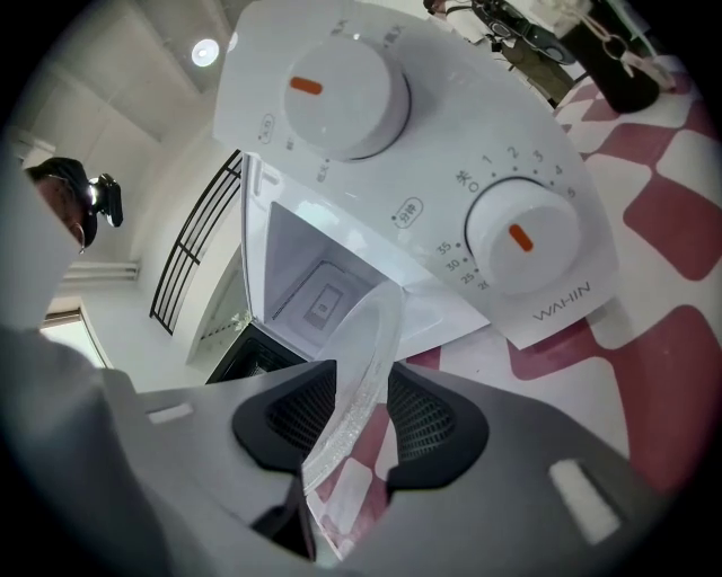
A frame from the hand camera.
depth reading for the point at column 306, row 276	42.2 cm
camera depth of the point at column 327, row 219	11.2 cm
estimated depth of the point at column 382, row 263	12.1 cm
